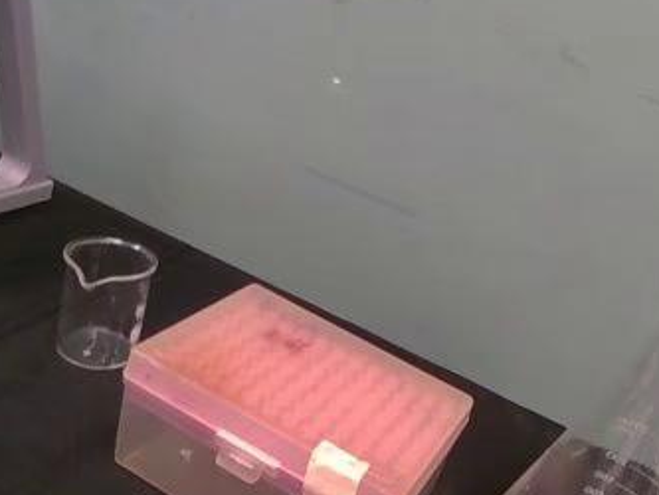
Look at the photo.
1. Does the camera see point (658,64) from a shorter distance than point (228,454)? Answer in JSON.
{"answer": false}
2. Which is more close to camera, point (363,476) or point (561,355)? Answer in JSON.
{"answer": "point (363,476)"}
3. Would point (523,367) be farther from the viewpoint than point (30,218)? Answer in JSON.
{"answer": true}
